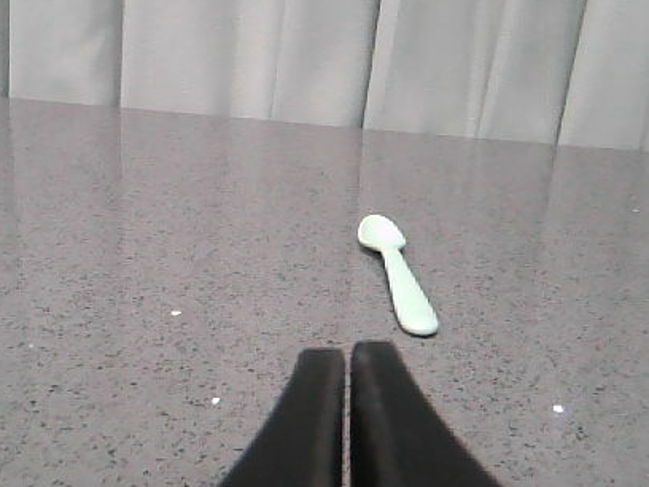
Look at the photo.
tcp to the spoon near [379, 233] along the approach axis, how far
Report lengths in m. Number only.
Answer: 0.39
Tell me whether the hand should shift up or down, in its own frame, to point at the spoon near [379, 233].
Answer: down
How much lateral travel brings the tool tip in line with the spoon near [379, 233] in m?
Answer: 0.03 right
